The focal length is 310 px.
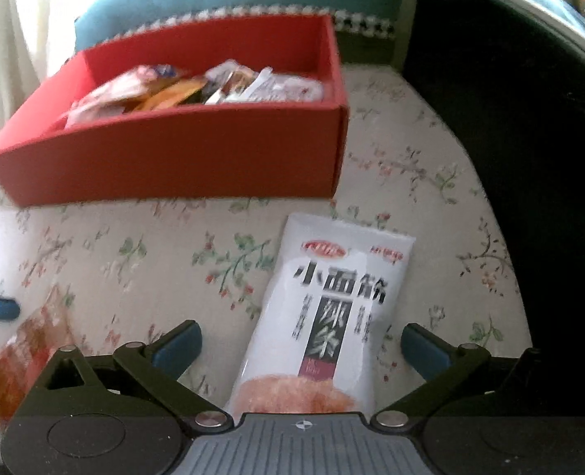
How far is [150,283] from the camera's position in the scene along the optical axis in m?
0.162

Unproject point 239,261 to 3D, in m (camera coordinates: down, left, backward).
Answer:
(0.013, 0.030, -0.169)

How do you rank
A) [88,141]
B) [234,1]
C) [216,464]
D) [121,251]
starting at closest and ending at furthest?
[216,464] → [88,141] → [121,251] → [234,1]

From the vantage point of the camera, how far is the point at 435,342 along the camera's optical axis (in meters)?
0.099

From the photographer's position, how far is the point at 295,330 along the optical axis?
13.8cm

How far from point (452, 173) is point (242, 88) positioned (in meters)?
0.169

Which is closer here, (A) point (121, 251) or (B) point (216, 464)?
(B) point (216, 464)

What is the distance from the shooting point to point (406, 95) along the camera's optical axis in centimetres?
26.5

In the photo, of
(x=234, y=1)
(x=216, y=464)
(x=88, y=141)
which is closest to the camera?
(x=216, y=464)

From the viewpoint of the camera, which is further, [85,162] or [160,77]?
[160,77]

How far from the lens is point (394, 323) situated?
0.486 ft

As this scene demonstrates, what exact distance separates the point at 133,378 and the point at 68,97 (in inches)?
12.94

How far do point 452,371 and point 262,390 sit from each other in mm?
81

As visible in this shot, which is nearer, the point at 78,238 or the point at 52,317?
the point at 52,317

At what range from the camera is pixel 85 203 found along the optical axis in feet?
0.644

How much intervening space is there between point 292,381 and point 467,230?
0.140 m

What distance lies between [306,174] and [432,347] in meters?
0.115

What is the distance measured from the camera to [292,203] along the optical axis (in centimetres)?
19.0

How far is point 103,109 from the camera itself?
0.223 meters

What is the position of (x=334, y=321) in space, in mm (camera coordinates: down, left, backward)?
(40, -20, -141)

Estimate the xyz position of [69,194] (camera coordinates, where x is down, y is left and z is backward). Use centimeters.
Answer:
(-3.6, 17.0, -18.7)

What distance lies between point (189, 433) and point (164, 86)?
28.8cm

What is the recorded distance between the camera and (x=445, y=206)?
18.6 centimetres
